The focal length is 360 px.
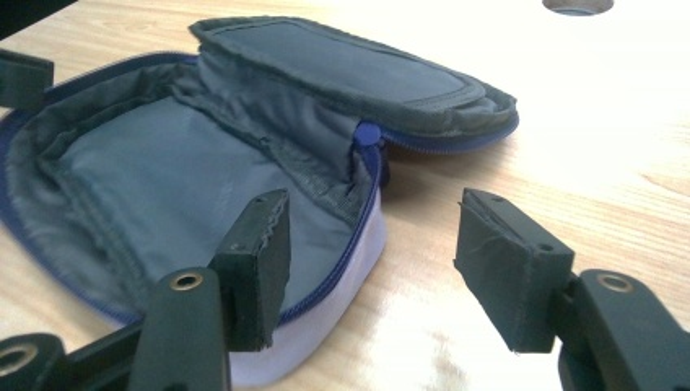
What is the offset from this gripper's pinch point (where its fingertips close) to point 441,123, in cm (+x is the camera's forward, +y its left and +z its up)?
(3.6, -3.2, 3.7)

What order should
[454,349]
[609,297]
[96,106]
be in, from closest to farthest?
[609,297]
[454,349]
[96,106]

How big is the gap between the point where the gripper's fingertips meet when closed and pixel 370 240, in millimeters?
41

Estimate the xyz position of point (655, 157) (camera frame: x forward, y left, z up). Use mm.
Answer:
(177, -156, 19)

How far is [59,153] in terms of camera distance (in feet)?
0.72

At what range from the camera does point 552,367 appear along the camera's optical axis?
12.4cm

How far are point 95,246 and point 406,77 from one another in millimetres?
179

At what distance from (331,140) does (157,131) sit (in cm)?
13.1

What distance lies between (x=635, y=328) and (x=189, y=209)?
0.18 m

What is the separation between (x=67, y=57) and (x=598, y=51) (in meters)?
0.46

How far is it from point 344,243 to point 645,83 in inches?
8.20

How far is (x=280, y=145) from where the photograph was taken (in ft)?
0.66

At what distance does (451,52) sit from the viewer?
25.9 cm

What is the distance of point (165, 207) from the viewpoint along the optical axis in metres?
0.19

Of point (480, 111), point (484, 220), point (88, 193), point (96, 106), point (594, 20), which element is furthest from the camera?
point (594, 20)

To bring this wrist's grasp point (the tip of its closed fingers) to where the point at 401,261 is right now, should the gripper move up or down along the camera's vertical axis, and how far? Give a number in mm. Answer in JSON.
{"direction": "down", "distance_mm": 23}

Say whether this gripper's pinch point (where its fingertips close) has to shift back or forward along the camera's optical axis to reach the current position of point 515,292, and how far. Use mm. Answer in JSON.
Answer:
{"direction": "back", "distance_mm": 39}

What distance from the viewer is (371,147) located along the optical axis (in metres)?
0.15

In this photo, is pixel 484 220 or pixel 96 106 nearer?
pixel 484 220

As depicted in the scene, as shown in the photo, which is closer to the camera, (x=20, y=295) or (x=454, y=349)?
(x=454, y=349)

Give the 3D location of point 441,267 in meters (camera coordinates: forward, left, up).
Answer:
(0.155, -0.043, -0.032)

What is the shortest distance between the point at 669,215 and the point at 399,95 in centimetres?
13.1

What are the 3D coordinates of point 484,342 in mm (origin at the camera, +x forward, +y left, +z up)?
(133, -53, -56)

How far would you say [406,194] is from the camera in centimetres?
18.3

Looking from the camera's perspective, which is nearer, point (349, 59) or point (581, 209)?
point (581, 209)

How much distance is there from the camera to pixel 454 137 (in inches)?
6.04

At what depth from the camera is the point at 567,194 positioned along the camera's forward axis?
0.17 meters
